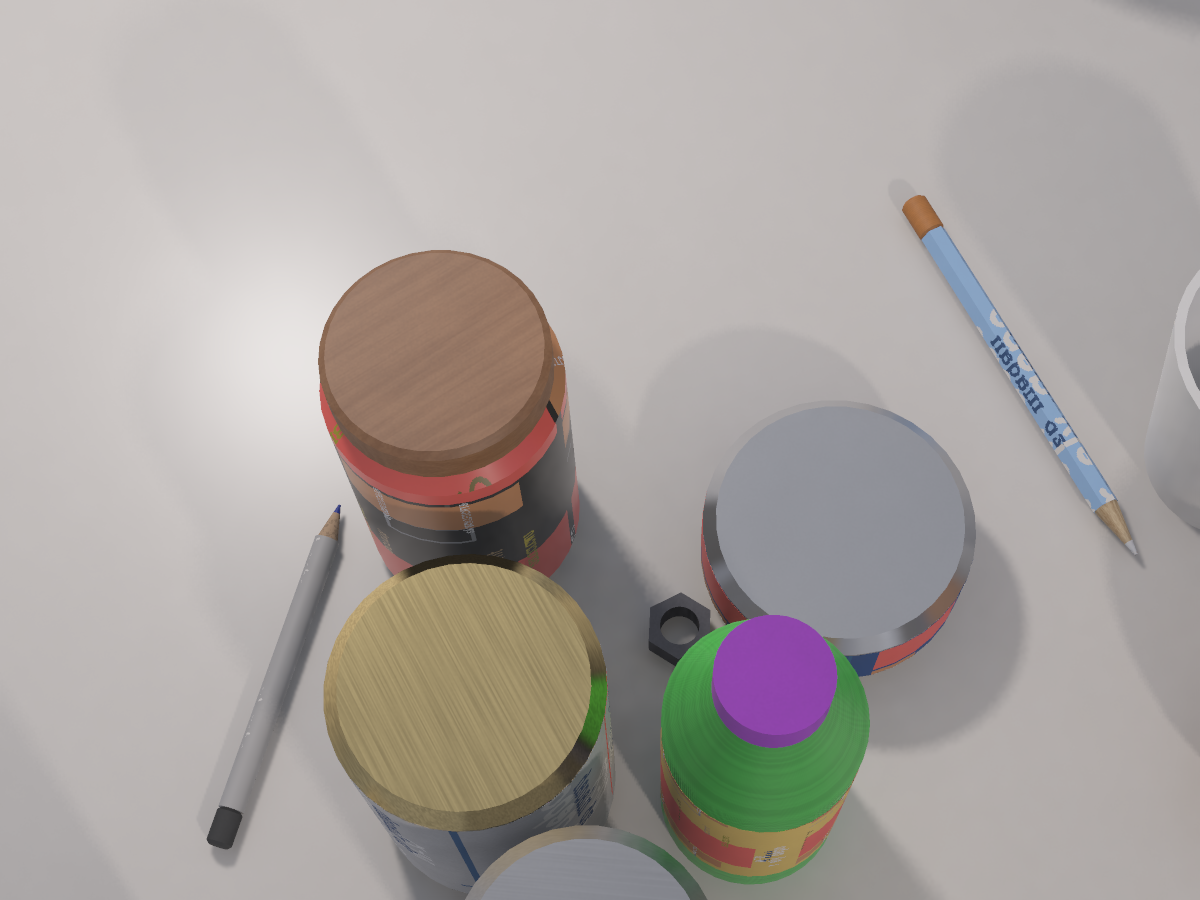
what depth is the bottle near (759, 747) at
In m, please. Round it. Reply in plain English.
Around 0.45 m.
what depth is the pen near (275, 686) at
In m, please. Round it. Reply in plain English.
Around 0.57 m.
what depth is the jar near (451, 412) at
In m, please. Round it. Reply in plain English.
Around 0.48 m.
